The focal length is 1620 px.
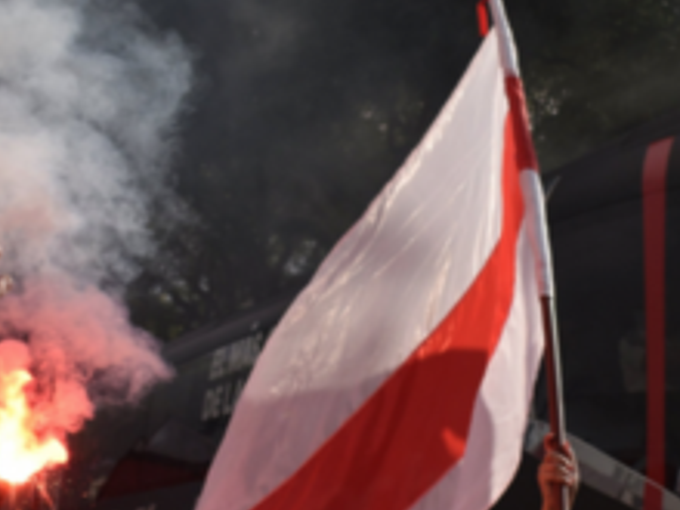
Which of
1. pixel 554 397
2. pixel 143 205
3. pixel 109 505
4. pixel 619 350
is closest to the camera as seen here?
pixel 554 397

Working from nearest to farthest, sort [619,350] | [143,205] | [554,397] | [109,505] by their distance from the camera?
[554,397]
[619,350]
[109,505]
[143,205]

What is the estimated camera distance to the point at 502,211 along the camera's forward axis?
14.2 ft

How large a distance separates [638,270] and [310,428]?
2.44 m

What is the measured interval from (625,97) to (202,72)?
13.1 ft

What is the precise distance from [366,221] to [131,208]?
9564 millimetres

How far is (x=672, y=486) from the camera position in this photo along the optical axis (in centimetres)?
566

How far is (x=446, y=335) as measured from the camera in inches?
163

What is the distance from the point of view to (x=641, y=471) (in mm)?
5829

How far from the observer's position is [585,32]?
1503 cm

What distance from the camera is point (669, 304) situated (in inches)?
236

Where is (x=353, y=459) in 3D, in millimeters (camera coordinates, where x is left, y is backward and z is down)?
(-35, -4075, 510)

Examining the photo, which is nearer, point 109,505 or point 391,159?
point 109,505

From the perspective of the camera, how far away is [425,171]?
172 inches

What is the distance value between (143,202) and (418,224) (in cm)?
1018

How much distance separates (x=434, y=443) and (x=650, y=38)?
38.4 feet

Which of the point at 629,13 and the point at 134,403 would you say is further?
the point at 629,13

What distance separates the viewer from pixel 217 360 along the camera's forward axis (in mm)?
10388

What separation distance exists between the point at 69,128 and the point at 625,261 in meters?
6.81

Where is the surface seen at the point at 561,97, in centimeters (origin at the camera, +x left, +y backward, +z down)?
(-218, -1606, -157)

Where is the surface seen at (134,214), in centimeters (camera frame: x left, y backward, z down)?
(169, -1387, -33)

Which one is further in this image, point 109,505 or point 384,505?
point 109,505

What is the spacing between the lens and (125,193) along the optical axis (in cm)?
1352
